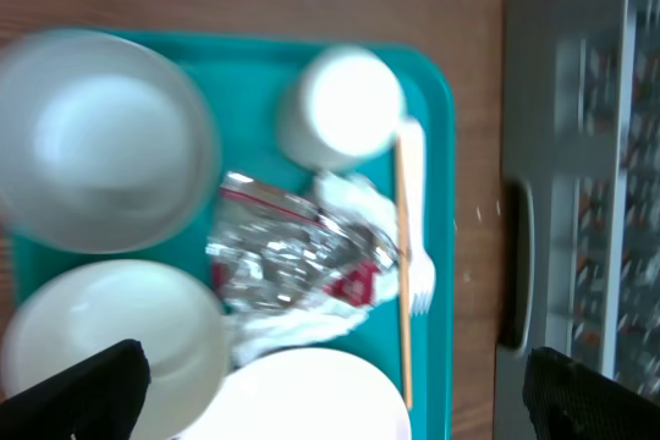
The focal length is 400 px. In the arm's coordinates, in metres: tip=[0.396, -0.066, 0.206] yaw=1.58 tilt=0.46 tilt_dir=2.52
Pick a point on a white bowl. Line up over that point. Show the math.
White bowl: pixel (120, 300)
Going straight down, the gripper lands at: (260, 248)
Error right in the picture ≈ -0.091 m
Error up in the picture ≈ -0.035 m
Picture right, in the arm's axes = (cos(yaw), sin(yaw)) = (cos(1.58), sin(1.58)) = (-0.009, 1.000)
Picture up, in the arm's axes = (-sin(yaw), cos(yaw)) = (-1.000, -0.009)
Move = error right · picture right + error up · picture up = -0.091 · (-0.009, 1.000) + (-0.035) · (-1.000, -0.009) = (0.036, -0.091) m
Target = tip + move = (0.396, -0.066) + (0.036, -0.091) = (0.432, -0.157) m
Length of the move = √(0.036² + (-0.091)²) = 0.098 m
Lined up before the move (within 0.02 m)? 0.098 ≥ 0.02, so no
